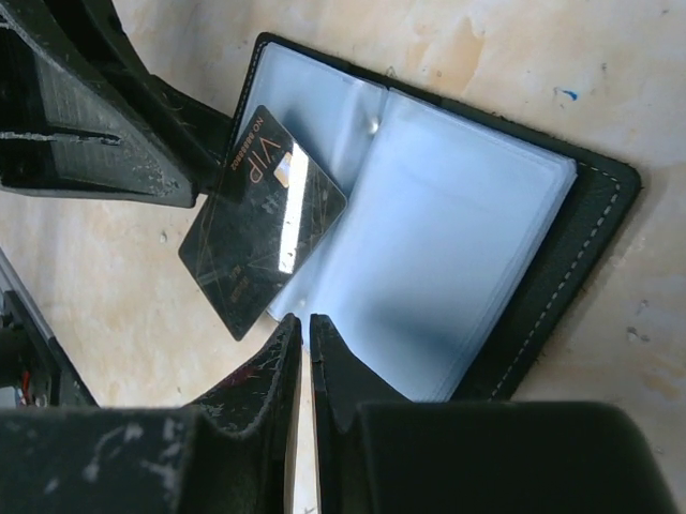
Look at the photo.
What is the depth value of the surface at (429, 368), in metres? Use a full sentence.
The distance between the lens and the surface at (429, 368) is 0.140 metres.
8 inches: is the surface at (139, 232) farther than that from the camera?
yes
